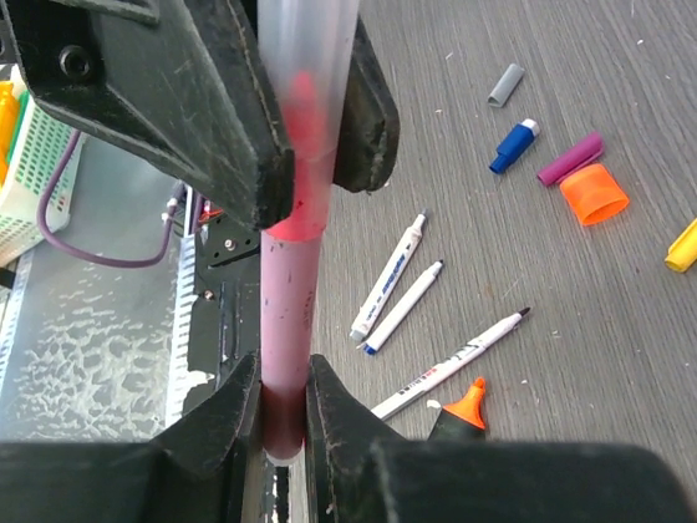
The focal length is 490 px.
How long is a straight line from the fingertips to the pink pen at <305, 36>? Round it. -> 10 centimeters
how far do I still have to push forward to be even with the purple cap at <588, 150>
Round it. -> 19 centimeters
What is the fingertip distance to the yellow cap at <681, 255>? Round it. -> 24 centimeters
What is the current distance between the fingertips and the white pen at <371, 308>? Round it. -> 22 centimeters
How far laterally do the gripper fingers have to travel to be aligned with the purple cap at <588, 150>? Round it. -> 19 centimeters right
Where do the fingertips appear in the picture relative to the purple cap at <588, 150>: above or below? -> below
